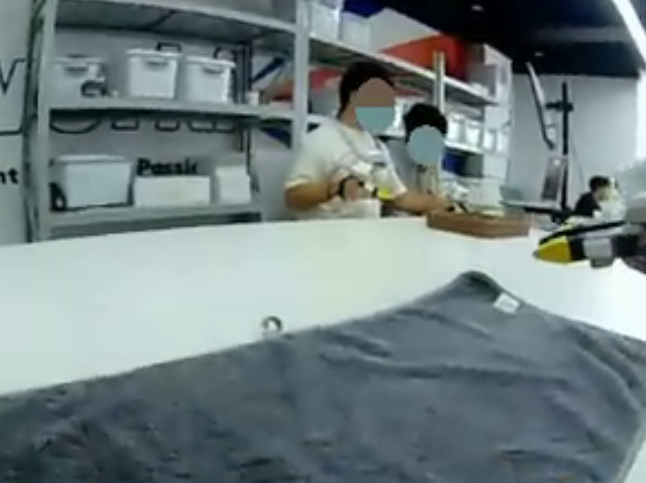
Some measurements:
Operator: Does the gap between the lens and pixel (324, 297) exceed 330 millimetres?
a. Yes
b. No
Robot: a
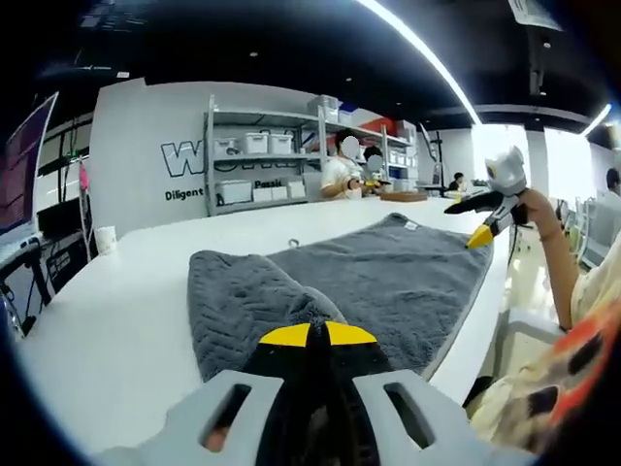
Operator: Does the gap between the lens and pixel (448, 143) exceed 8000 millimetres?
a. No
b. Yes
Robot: a
